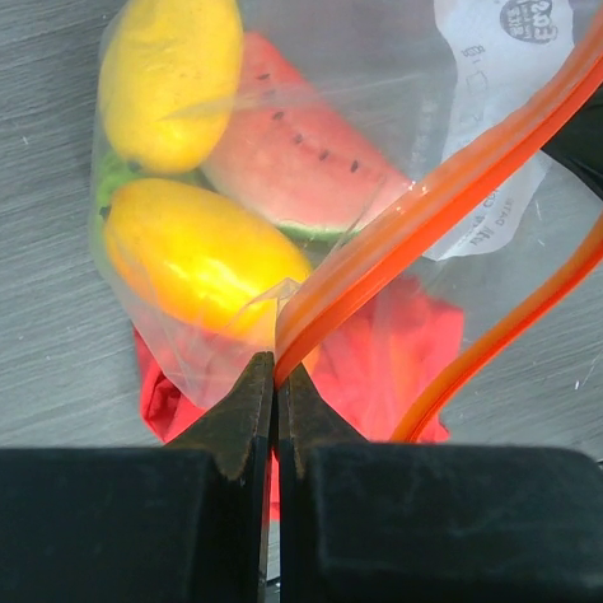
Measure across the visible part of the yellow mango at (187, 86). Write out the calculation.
Physical span ≈ 6.9 cm
Edges: (99, 86), (237, 86)
Span in the image = 237 − 99 = 138 px
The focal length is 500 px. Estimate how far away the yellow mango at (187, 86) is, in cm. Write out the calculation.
Distance = focal length × physical span ÷ span in the image = 500 × 6.9 ÷ 138 = 25.0 cm
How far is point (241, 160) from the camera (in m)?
0.258
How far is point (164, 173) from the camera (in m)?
0.253
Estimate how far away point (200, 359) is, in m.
0.289
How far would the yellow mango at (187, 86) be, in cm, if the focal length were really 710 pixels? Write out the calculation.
Distance = focal length × physical span ÷ span in the image = 710 × 6.9 ÷ 138 = 35.5 cm
